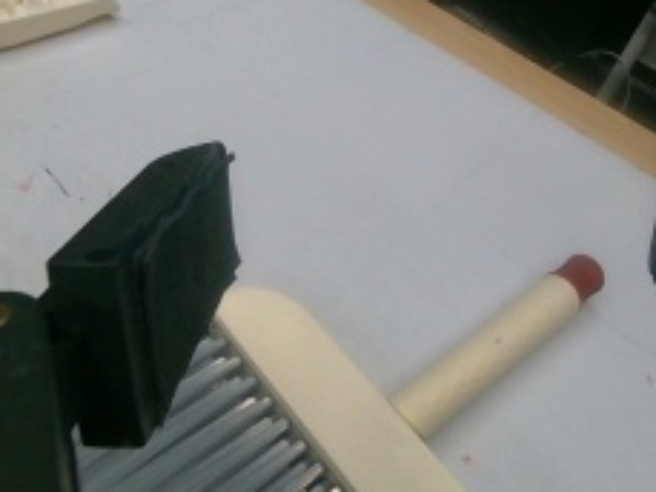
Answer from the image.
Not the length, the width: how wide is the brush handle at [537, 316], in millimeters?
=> about 20mm
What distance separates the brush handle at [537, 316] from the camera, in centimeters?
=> about 27.6cm
